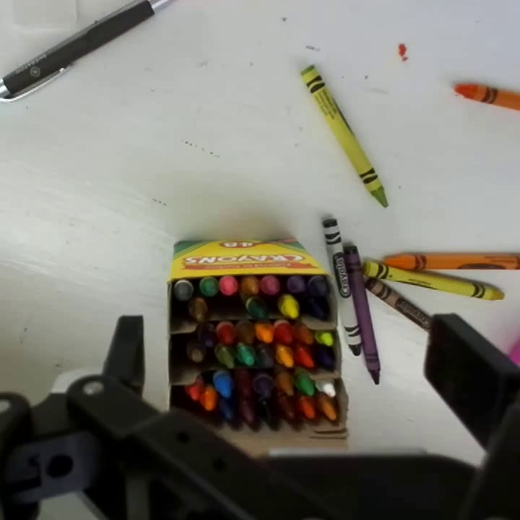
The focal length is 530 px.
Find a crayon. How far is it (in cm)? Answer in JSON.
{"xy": [324, 100], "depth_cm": 28.7}
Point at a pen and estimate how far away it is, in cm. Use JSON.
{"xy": [48, 66], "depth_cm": 28.8}
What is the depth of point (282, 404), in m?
0.217
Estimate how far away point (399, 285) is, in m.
0.319
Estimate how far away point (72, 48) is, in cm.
28.6
